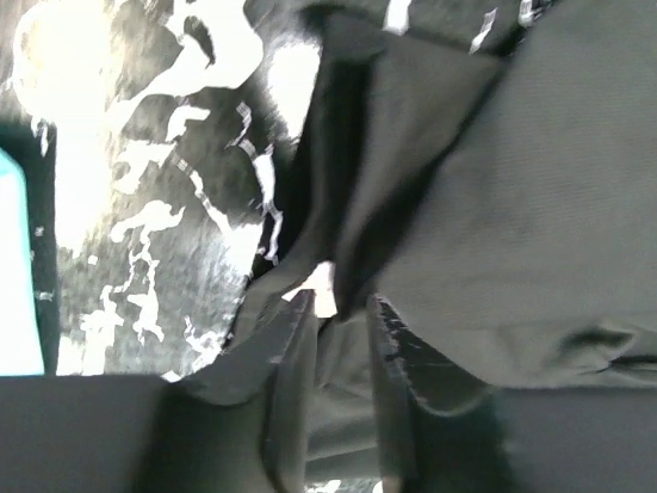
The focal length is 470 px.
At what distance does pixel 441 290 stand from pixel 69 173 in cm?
14.3

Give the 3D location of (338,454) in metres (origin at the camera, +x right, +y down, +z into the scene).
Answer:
(0.005, 0.106, 0.236)

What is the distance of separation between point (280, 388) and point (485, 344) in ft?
0.560

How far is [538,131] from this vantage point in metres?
0.178

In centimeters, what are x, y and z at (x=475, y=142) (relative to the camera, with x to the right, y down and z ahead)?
(5.5, -3.9, 17.3)

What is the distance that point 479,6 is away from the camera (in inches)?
5.81

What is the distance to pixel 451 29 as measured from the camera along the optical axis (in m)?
0.149

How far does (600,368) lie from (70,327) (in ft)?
0.849

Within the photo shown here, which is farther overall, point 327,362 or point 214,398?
point 327,362

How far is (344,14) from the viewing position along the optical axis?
0.139m

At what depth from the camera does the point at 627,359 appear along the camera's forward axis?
271mm

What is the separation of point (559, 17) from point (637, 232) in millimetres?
122

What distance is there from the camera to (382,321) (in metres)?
0.119

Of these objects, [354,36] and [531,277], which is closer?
[354,36]

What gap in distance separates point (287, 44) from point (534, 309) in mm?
167

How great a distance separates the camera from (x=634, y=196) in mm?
210

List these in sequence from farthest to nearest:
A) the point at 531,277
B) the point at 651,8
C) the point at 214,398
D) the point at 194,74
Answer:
the point at 531,277 > the point at 651,8 > the point at 194,74 > the point at 214,398

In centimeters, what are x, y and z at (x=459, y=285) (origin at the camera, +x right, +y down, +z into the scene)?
(5.7, 1.7, 19.9)

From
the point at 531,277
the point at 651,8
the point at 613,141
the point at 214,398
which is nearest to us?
the point at 214,398

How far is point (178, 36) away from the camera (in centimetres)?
13.1

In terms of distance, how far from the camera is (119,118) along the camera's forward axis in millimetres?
138

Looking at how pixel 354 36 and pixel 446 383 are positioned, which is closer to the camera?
pixel 446 383

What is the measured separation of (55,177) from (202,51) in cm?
5.8
